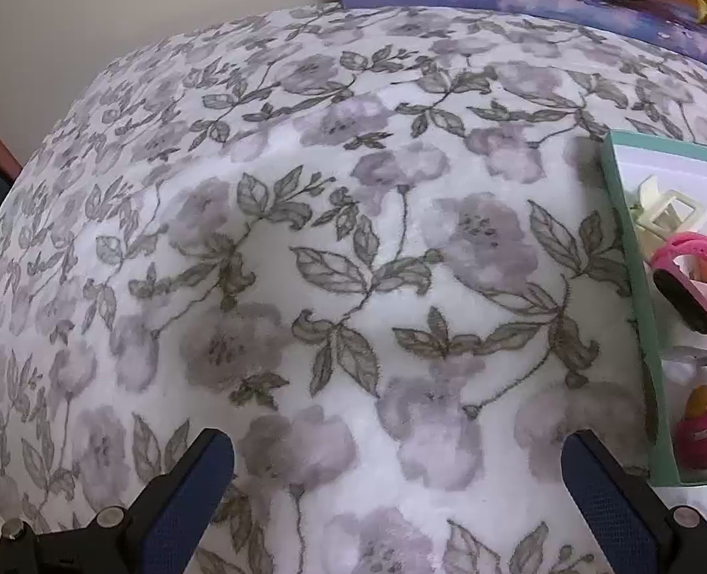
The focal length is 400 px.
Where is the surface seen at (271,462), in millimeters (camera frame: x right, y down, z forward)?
(-46, 93, 195)

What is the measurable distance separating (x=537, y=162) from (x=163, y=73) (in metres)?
0.495

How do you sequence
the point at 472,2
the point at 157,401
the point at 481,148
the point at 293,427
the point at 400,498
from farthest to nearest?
the point at 472,2
the point at 481,148
the point at 157,401
the point at 293,427
the point at 400,498

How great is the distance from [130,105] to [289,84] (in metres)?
0.254

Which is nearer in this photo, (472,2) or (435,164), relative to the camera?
(435,164)

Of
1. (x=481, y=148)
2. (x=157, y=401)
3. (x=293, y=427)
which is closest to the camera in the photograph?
(x=293, y=427)

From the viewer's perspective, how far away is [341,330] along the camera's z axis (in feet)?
0.732

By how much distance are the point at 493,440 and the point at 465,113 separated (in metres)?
0.241

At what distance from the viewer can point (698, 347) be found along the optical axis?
14.5cm

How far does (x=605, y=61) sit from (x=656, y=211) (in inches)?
8.89

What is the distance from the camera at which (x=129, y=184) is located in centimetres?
34.0

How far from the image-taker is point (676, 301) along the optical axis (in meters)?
0.151

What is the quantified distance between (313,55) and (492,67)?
19.0 centimetres

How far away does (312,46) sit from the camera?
0.387m

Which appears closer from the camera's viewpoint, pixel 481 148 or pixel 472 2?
pixel 481 148

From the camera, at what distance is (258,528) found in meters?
0.179

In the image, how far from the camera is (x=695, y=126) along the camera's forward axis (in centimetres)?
24.2

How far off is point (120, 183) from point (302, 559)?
36.8 centimetres

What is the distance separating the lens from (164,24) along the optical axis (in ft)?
1.714

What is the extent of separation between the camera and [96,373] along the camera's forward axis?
0.248 meters

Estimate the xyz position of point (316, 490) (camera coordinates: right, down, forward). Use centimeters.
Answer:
(-2.1, 10.3, 18.4)

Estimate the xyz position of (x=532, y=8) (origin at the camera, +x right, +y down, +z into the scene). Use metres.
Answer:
(0.196, -0.337, 0.349)

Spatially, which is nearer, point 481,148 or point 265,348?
point 265,348
